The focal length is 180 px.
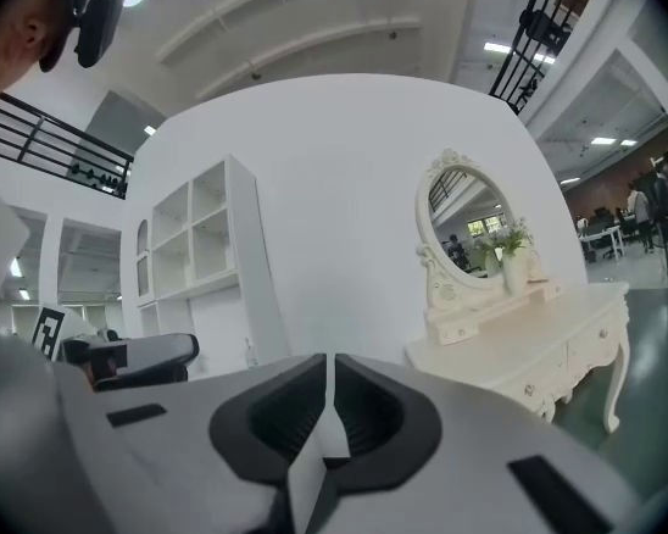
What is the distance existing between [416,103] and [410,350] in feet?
4.677

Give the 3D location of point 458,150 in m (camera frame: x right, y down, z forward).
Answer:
(0.707, -0.647, 0.813)

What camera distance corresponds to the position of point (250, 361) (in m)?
0.781

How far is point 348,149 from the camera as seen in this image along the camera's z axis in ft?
3.059

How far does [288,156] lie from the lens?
999 mm

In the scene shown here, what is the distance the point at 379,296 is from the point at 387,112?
1100 mm

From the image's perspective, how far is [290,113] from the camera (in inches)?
40.79

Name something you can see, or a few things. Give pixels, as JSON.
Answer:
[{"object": "small knob", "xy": [604, 333]}]

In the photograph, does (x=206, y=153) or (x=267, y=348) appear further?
(x=206, y=153)

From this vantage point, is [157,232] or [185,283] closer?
[157,232]

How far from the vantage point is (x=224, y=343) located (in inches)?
38.51

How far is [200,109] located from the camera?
4.230ft

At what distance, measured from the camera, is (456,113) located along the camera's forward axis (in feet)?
2.715

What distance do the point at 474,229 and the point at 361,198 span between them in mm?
610

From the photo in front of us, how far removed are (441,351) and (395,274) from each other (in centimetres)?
38.5

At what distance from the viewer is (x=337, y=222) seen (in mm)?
908

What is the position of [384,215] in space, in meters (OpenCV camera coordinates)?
(0.250, -0.254, 0.869)

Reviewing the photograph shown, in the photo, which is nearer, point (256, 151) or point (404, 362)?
point (404, 362)
